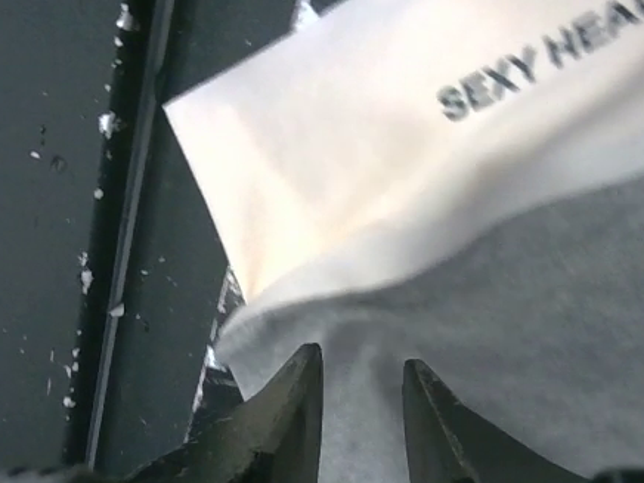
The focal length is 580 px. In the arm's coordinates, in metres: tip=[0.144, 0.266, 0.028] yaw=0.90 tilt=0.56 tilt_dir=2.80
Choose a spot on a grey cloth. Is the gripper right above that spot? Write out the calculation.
Grey cloth: pixel (638, 322)
Going straight down, the gripper lands at: (368, 345)
Offset right in the picture ≈ 0.070 m
Offset up in the picture ≈ 0.012 m
Picture right, in the arm's axes = (cos(yaw), sin(yaw)) = (cos(0.90), sin(0.90)) = (0.622, 0.783)
Picture up, in the arm's axes = (-sin(yaw), cos(yaw)) = (-0.783, 0.622)
Move = offset right × picture right + offset up × picture up = 0.070 × (0.622, 0.783) + 0.012 × (-0.783, 0.622) = (0.034, 0.062) m
New position = tip + move = (0.144, 0.266) + (0.034, 0.062) = (0.178, 0.328) m
Distance to move = √(0.034² + 0.062²) = 0.071 m
Lined up (within 0.02 m)? 0.071 ≥ 0.02, so no
